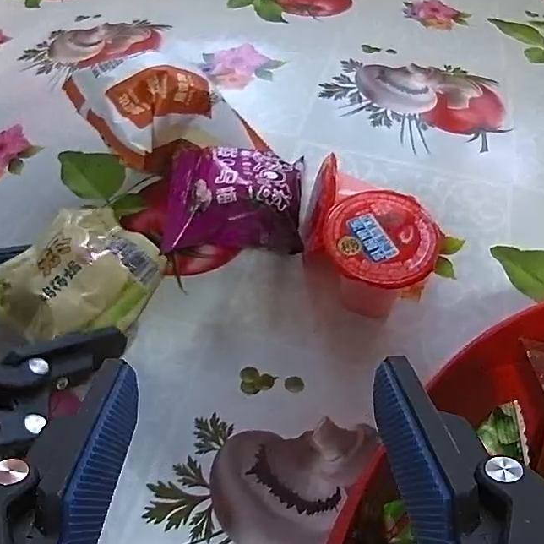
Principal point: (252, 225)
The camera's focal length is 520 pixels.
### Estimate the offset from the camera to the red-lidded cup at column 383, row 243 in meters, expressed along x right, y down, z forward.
[0.044, 0.004, 0.175]

